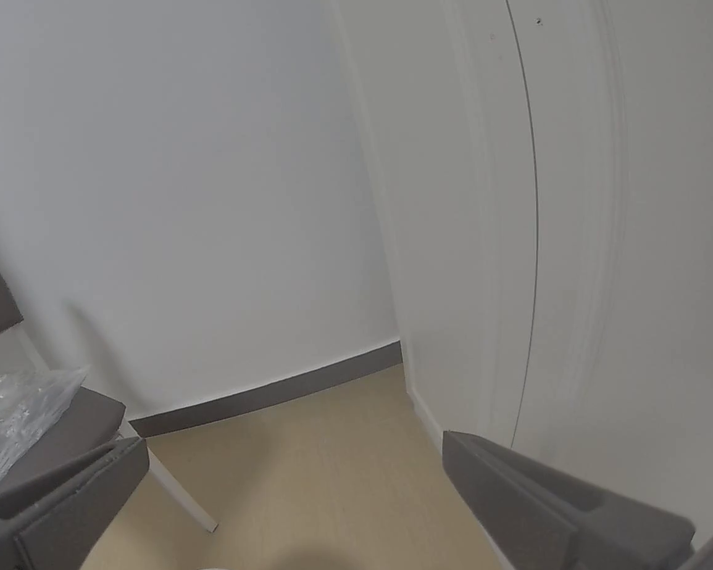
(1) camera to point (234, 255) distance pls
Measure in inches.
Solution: ~30.3 inches
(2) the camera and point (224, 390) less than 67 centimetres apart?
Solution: no
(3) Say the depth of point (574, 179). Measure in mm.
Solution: ~195 millimetres
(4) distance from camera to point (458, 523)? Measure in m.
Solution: ~0.582 metres
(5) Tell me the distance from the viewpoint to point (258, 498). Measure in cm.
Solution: ~69.0 centimetres
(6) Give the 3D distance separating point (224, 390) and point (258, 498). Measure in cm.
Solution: ~35.2 centimetres
